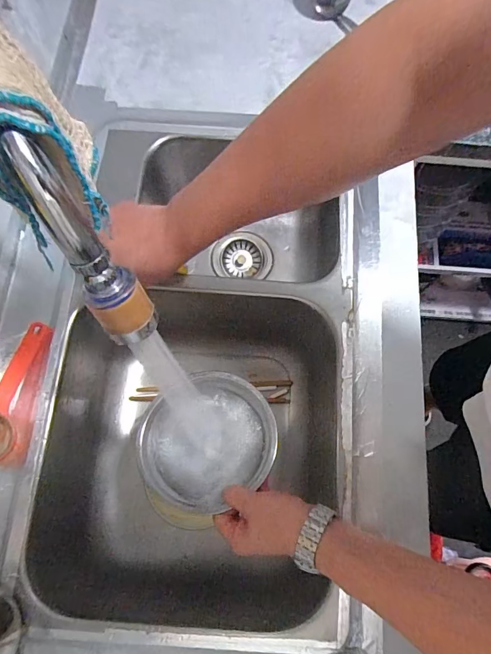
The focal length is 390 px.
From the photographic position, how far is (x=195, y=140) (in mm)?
642

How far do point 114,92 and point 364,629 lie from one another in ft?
2.773

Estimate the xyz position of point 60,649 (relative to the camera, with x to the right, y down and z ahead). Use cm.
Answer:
(-20.3, 35.8, 39.4)

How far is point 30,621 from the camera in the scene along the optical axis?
39.6 cm

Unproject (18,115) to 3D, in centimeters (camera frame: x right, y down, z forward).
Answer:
(-11.4, -10.4, 21.2)

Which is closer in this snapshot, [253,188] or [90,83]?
[253,188]

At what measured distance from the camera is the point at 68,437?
0.598 m

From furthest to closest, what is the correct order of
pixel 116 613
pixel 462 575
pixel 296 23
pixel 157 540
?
1. pixel 296 23
2. pixel 157 540
3. pixel 116 613
4. pixel 462 575

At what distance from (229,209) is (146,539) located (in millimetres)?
502

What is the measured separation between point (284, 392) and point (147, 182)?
1.387 ft

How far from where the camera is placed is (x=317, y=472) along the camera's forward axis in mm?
603

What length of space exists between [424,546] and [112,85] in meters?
0.818

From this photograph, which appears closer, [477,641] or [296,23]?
[477,641]

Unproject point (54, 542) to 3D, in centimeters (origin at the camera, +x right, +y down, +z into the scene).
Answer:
(-26.0, 29.8, 50.6)

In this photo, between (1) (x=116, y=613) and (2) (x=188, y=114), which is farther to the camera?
(2) (x=188, y=114)

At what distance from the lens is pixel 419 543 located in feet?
1.379

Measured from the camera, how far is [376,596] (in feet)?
0.962

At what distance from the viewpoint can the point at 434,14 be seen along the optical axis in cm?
22.4

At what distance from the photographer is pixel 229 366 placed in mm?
686

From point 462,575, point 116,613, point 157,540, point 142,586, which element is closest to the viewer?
point 462,575

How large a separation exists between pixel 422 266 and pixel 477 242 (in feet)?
0.588

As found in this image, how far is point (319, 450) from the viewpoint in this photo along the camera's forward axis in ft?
2.032

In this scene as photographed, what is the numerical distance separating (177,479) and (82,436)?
9.45 inches
